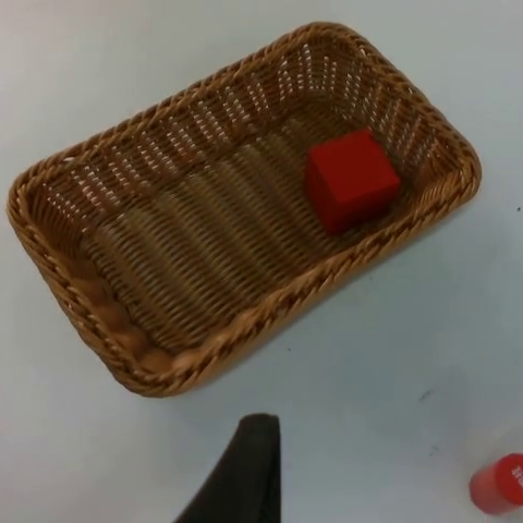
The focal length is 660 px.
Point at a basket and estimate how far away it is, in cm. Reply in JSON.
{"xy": [64, 283], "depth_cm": 42.1}
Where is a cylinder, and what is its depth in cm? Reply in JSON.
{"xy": [507, 482], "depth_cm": 37.8}
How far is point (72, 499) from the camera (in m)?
0.42
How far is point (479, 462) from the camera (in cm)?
44.1
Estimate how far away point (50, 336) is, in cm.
47.2
